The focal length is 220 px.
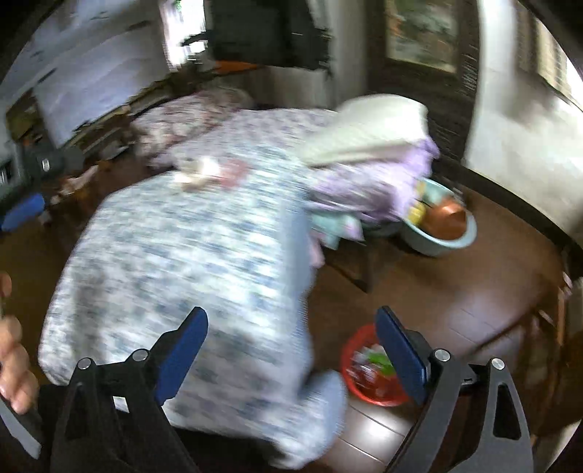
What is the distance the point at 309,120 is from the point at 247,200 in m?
0.927

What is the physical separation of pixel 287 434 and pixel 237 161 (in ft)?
1.331

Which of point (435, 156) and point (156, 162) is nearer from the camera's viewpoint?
point (435, 156)

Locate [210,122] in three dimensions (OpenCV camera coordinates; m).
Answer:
(-0.541, -0.823, 1.233)

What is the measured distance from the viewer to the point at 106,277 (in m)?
0.275

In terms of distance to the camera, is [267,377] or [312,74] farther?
[312,74]

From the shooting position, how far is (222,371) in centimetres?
18.1

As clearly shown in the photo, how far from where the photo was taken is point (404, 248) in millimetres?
857

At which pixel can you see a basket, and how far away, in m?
[368, 368], 0.511 m

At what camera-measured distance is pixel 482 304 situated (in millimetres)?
630

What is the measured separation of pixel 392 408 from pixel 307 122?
1.264 metres

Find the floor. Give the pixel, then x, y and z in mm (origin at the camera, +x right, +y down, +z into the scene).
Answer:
(456, 291), at (633, 169, 693)

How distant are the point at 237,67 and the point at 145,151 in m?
0.919

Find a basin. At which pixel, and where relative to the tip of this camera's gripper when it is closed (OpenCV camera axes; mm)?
(441, 233), offset (560, -92, 586)

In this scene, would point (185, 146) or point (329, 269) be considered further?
point (185, 146)

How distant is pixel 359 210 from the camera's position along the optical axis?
512mm

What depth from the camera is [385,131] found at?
42.5 cm

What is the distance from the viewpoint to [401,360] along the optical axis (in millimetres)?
82

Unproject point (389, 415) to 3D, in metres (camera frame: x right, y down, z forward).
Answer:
(0.284, 0.493, 0.477)

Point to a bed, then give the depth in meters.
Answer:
(175, 255), 0.282 meters

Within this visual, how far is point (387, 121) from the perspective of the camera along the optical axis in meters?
0.449
